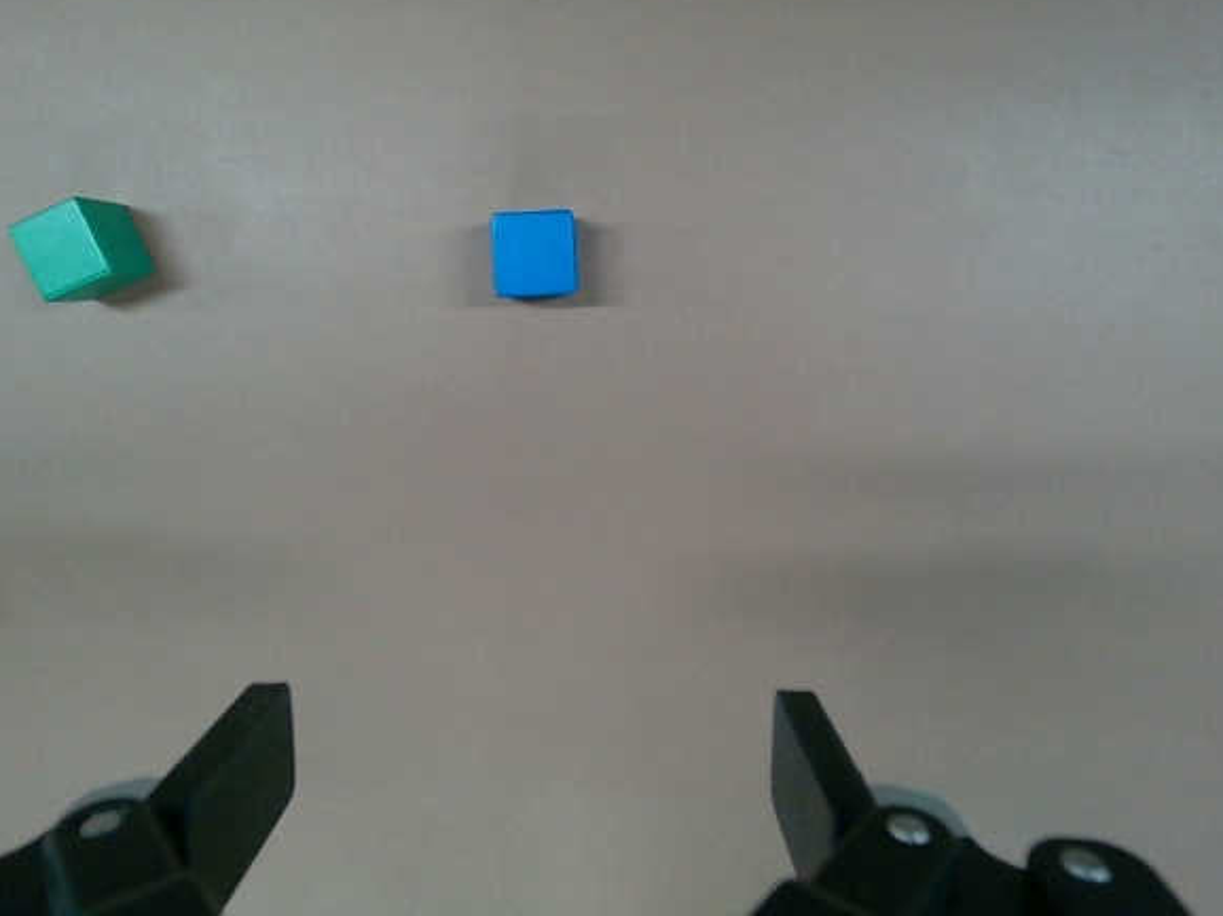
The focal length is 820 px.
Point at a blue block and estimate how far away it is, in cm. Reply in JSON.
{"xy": [532, 240], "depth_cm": 47.0}
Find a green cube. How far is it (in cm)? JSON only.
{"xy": [79, 248], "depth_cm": 49.4}
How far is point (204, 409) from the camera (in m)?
0.559
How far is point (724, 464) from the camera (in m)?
0.554
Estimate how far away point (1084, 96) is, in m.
0.511
